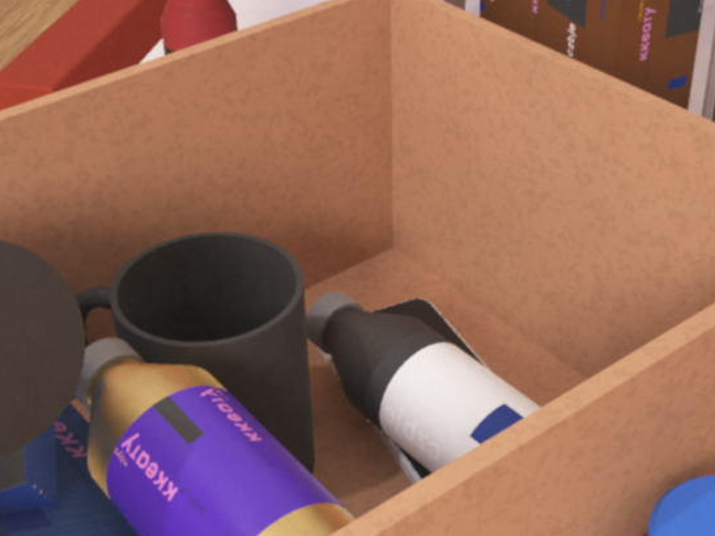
### Need the farther of the bottle at [196, 468] and point [98, 225] from the camera.
Point [98, 225] is the farther one.

### Say the depth of point [375, 28].
The camera is 0.654 m from point [375, 28].

### Looking at this photo, is point [553, 215] farther from the camera than point [136, 455]?
yes

### From the camera, how far is point [486, 513]?
Estimated at 0.368 m.

